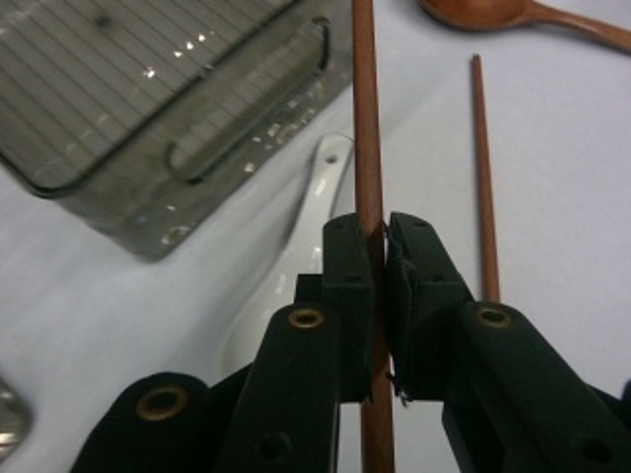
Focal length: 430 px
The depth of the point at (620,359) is 17.7 cm.
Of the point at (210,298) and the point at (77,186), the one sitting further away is the point at (210,298).
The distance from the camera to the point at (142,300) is 19.1 cm.
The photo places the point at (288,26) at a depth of 15.2 cm.
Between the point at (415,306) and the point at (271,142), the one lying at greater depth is the point at (271,142).
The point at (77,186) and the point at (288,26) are 8.8 cm apart.
